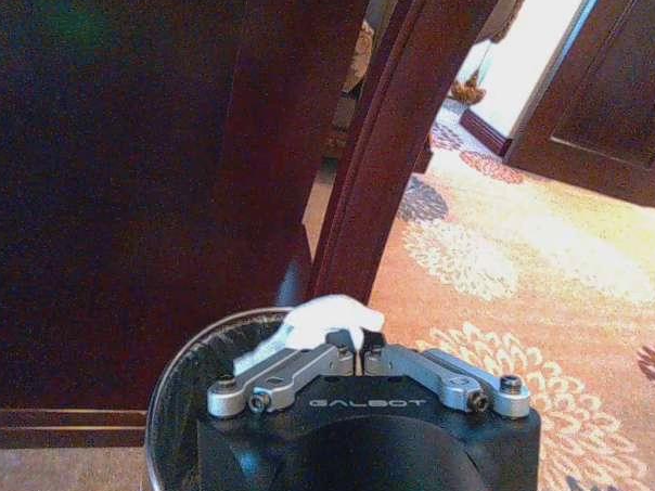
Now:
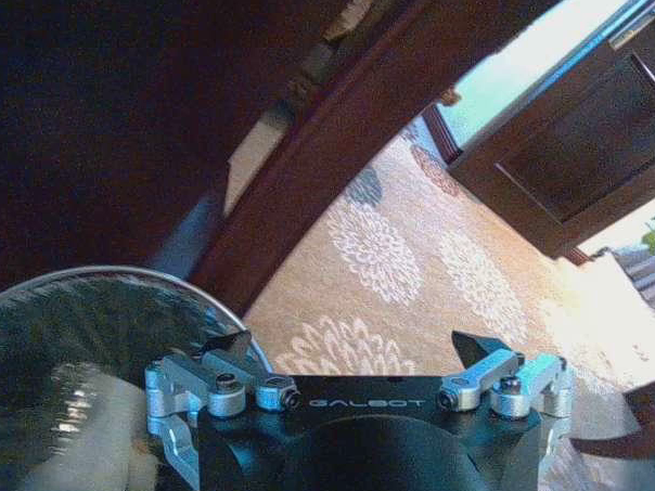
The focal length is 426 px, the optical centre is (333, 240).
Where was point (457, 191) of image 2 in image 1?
[521, 178]
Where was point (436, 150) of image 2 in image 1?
[485, 148]
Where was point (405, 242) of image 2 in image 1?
[486, 240]
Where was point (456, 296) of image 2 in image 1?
[559, 275]
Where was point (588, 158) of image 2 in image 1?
[646, 94]
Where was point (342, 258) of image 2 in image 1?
[430, 274]
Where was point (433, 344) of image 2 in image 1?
[552, 326]
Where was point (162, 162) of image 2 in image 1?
[249, 241]
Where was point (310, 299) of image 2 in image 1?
[414, 318]
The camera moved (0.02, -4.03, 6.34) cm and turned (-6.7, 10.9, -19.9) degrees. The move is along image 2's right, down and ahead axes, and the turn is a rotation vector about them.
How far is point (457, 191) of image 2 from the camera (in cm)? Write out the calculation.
Match in image 1: (521, 178)
Lens distortion: small
Without the rotation = (521, 178) rotated by (6.7, -10.9, 19.9) degrees = (451, 184)
Disparity in y = 184 - 191 = -7 px, too small to triangulate
Estimated depth ≈ 186.7 cm
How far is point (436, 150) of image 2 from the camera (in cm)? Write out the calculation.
Match in image 1: (485, 148)
Lens distortion: small
Without the rotation = (485, 148) rotated by (6.7, -10.9, 19.9) degrees = (432, 144)
Disparity in y = 144 - 150 = -6 px, too small to triangulate
Estimated depth ≈ 203.8 cm
